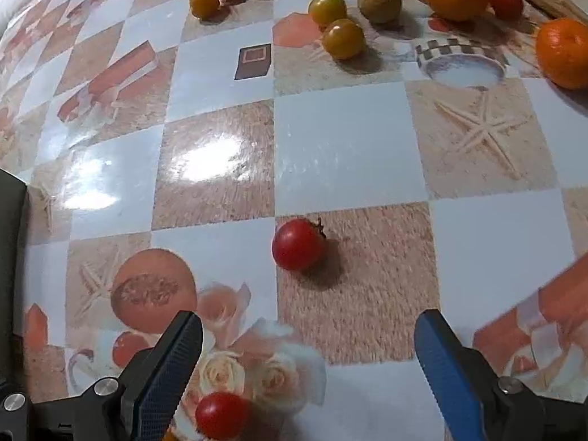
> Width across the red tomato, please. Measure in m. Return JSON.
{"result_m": 0.02}
